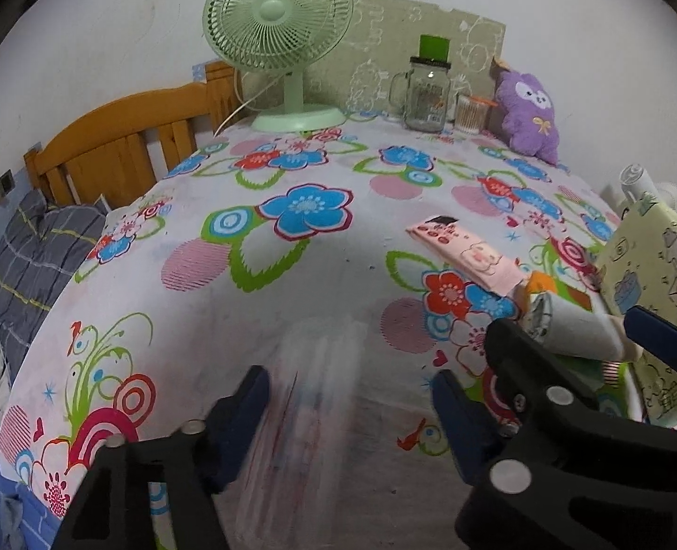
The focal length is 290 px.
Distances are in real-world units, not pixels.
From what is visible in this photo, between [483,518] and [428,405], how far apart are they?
0.302 ft

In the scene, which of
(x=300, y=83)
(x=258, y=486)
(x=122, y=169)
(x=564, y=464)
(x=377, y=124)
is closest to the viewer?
(x=564, y=464)

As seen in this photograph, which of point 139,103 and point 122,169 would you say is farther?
point 122,169

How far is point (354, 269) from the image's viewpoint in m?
0.189

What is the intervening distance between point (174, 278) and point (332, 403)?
0.141m

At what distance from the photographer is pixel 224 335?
15.0 centimetres

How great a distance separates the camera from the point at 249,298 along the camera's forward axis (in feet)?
0.557

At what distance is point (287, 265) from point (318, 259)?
2.1 centimetres

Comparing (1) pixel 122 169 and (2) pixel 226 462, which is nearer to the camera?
(2) pixel 226 462

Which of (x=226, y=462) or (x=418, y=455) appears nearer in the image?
(x=226, y=462)

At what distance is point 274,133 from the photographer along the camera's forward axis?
42.9 cm

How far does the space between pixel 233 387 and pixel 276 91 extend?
622 mm

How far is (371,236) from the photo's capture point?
21.6 centimetres

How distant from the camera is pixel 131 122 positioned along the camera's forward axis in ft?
1.710

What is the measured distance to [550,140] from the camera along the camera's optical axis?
0.406m

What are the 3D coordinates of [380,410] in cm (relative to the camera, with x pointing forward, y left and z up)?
(12.1, -1.9, -6.1)

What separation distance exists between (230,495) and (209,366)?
6.8cm

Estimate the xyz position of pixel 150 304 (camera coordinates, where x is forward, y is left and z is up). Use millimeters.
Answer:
(165, 127, -17)

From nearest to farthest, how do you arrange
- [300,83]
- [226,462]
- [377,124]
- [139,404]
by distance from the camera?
[226,462] < [139,404] < [300,83] < [377,124]

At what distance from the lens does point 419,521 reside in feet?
0.268

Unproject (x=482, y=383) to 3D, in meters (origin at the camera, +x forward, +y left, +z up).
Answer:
(0.128, -0.074, -0.055)

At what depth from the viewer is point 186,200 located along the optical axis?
264 millimetres

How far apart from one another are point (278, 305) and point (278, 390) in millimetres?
53
